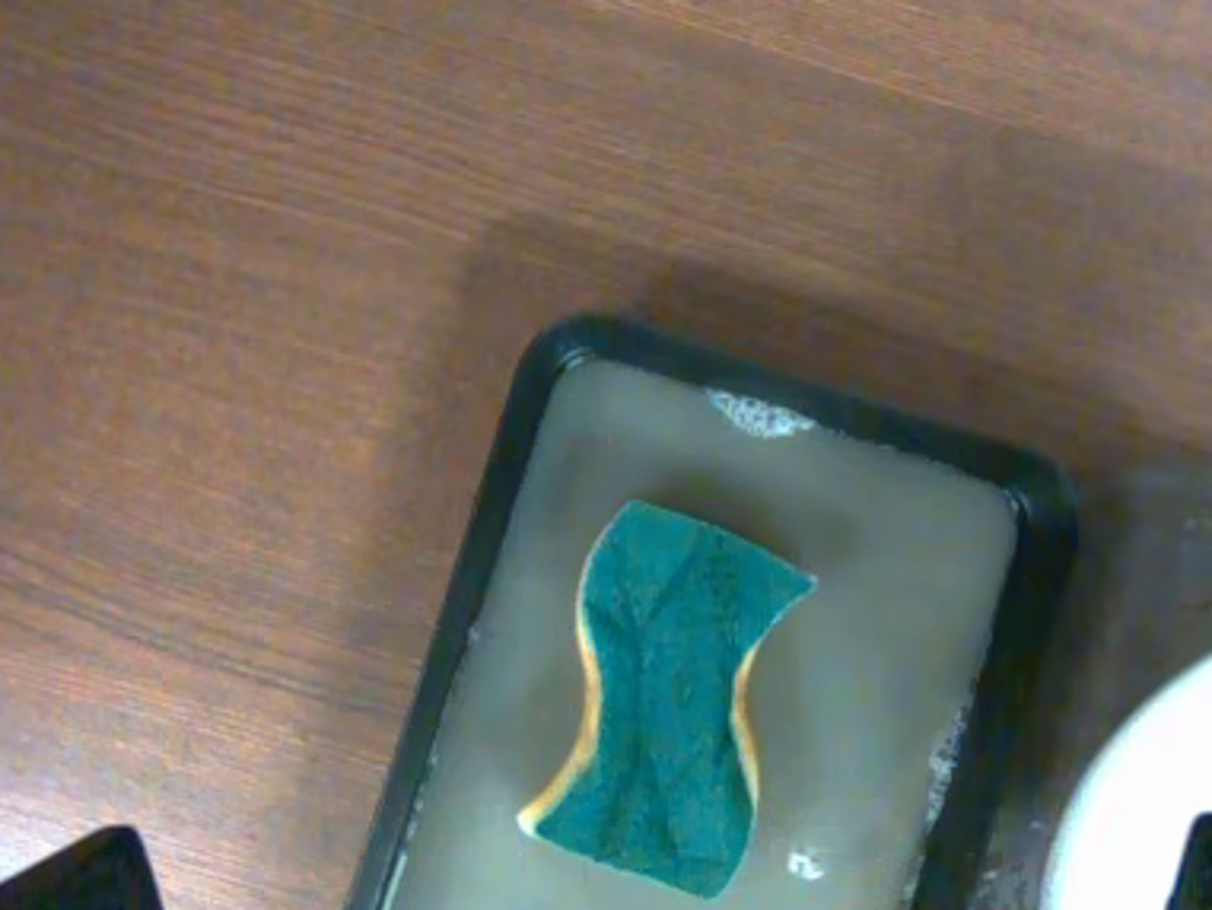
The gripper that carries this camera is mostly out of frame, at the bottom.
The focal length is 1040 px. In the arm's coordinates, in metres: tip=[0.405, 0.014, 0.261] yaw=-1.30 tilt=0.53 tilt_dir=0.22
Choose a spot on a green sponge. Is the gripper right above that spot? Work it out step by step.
Green sponge: at (647, 803)
Going straight down, the gripper lands at: (647, 673)
Error right in the picture ~ 0.000 m
Error up in the picture ~ -0.041 m
Picture right, in the arm's axes = (cos(yaw), sin(yaw)) = (cos(-1.30), sin(-1.30)) = (0.267, -0.964)
Picture up, in the arm's axes = (-sin(yaw), cos(yaw)) = (0.964, 0.267)
Move = error right * picture right + error up * picture up = 0.000 * (0.267, -0.964) + (-0.041) * (0.964, 0.267) = (-0.040, -0.011) m
Target = tip + move = (0.405, 0.014) + (-0.040, -0.011) = (0.365, 0.003) m
Distance to move = sqrt((-0.040)**2 + (-0.011)**2) = 0.041 m
Lined up (within 0.02 m)? 0.041 >= 0.02, so no
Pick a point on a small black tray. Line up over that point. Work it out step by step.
Small black tray: at (596, 338)
Going straight down, the gripper lands at: (647, 673)
Error right in the picture ~ -0.019 m
Error up in the picture ~ 0.113 m
Picture right, in the arm's axes = (cos(yaw), sin(yaw)) = (cos(-1.30), sin(-1.30)) = (0.267, -0.964)
Picture up, in the arm's axes = (-sin(yaw), cos(yaw)) = (0.964, 0.267)
Move = error right * picture right + error up * picture up = -0.019 * (0.267, -0.964) + 0.113 * (0.964, 0.267) = (0.104, 0.048) m
Target = tip + move = (0.405, 0.014) + (0.104, 0.048) = (0.509, 0.062) m
Distance to move = sqrt(0.104**2 + 0.048**2) = 0.115 m
Lined up before the move (within 0.02 m)? 0.115 >= 0.02, so no
